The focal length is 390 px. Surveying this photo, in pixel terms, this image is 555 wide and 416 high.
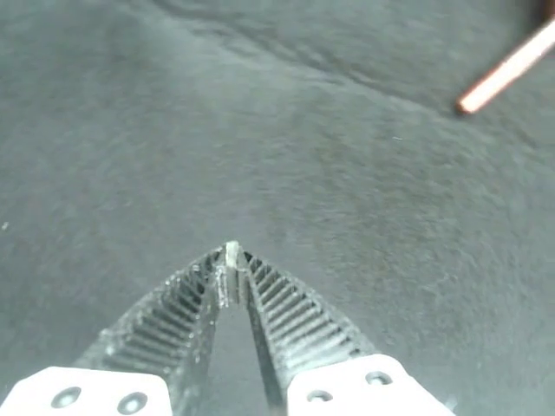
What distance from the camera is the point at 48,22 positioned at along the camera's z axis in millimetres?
180

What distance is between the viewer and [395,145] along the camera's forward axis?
0.20 meters

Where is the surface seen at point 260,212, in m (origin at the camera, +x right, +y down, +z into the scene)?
(-0.005, 0.007, 0.200)

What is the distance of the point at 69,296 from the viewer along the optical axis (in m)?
0.20

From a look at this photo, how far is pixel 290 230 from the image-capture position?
0.20m

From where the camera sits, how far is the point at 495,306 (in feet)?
0.73

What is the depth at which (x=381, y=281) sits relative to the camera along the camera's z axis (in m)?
0.21

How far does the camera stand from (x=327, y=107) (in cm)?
19.7

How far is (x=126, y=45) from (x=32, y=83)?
0.05m

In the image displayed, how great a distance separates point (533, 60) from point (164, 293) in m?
0.21

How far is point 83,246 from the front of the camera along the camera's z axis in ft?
0.64

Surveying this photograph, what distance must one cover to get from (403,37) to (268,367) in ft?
0.56

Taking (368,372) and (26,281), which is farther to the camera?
(26,281)

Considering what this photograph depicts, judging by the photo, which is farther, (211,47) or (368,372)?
(211,47)

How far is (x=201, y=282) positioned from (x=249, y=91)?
11.0cm

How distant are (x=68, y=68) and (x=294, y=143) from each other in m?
0.11

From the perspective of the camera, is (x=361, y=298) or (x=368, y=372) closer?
(x=368, y=372)

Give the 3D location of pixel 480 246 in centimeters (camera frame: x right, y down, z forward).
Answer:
(11.4, 2.5, 21.4)

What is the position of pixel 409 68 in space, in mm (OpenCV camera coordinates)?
(69, -65, 196)

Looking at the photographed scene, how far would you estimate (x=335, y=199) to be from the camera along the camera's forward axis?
202 mm

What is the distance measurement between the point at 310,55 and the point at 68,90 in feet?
0.38
